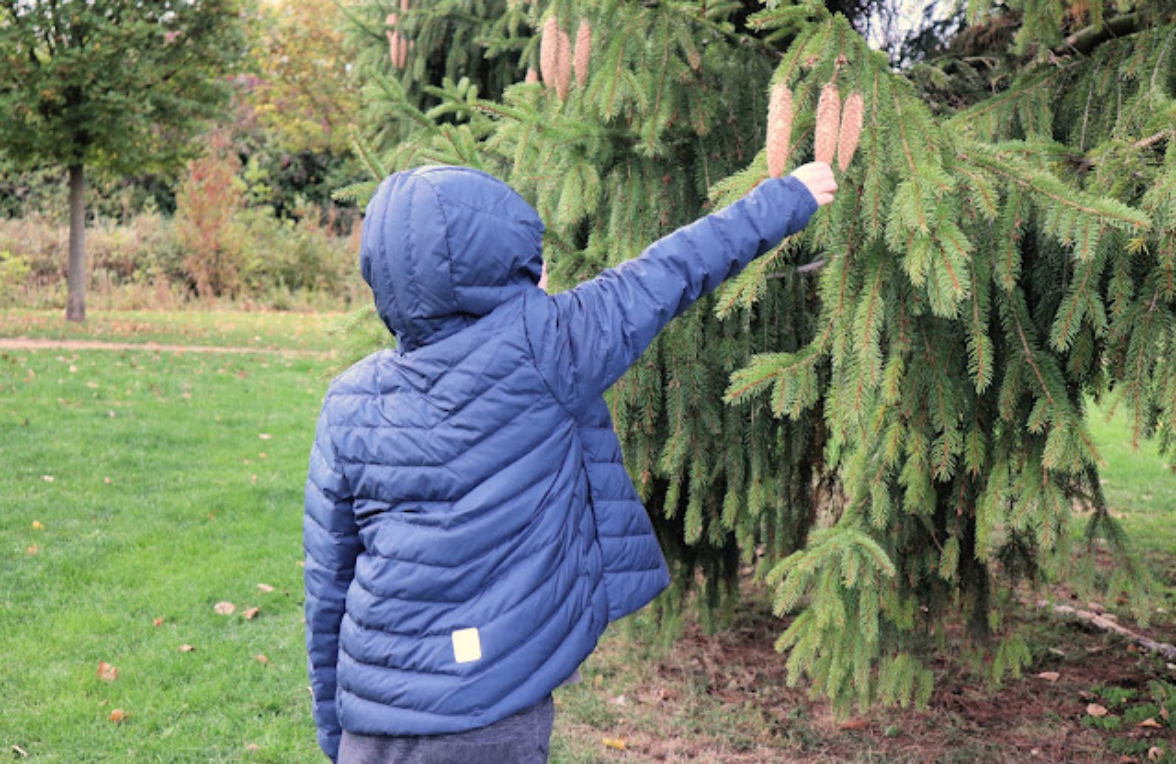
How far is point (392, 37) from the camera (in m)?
5.20
